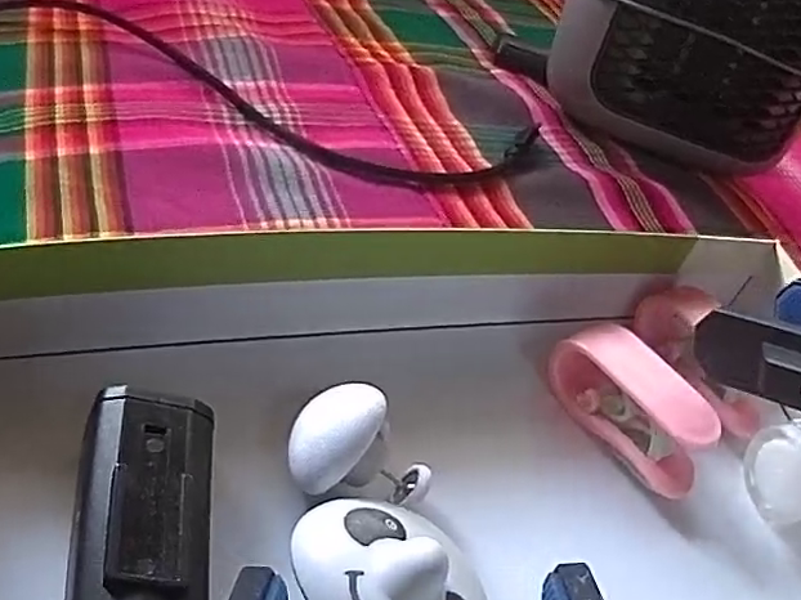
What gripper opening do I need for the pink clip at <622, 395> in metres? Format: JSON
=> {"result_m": 0.026}
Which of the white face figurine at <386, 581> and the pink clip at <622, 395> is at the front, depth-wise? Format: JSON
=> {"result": "white face figurine"}
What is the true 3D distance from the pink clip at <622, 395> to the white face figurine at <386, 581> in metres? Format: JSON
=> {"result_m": 0.090}
